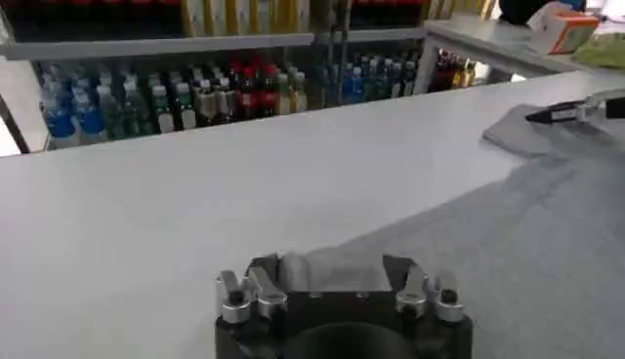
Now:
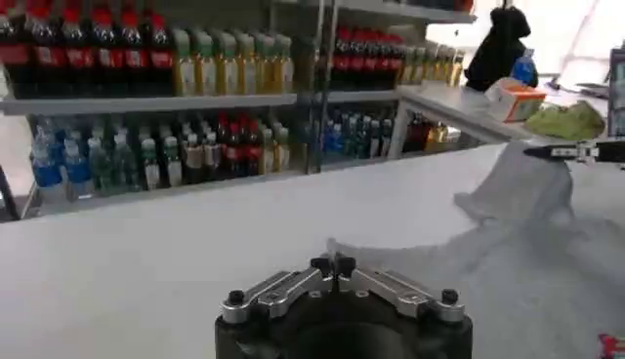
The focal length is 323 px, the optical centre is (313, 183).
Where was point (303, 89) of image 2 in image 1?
[320, 27]
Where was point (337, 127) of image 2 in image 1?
[356, 70]
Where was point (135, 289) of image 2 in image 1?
[160, 225]
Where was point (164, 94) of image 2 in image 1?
[171, 34]
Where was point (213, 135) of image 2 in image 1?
[226, 80]
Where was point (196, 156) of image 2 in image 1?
[210, 103]
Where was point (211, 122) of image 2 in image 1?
[223, 68]
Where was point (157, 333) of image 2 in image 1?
[190, 270]
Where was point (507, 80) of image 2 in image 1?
[554, 6]
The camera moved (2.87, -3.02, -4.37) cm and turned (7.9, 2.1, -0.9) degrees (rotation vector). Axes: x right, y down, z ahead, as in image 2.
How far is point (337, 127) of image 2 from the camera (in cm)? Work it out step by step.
Same point in image 1: (356, 70)
Lens distortion: small
Without the rotation = (356, 70) rotated by (-7.9, -2.1, 0.9) degrees = (344, 119)
Disparity in y = 119 - 127 = -8 px, too small to triangulate
Estimated depth ≈ 143.2 cm
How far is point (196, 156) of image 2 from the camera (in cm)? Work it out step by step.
Same point in image 1: (210, 103)
Lens distortion: small
Without the rotation = (210, 103) rotated by (-7.9, -2.1, 0.9) degrees = (200, 147)
Disparity in y = 147 - 156 = -9 px, too small to triangulate
Estimated depth ≈ 116.8 cm
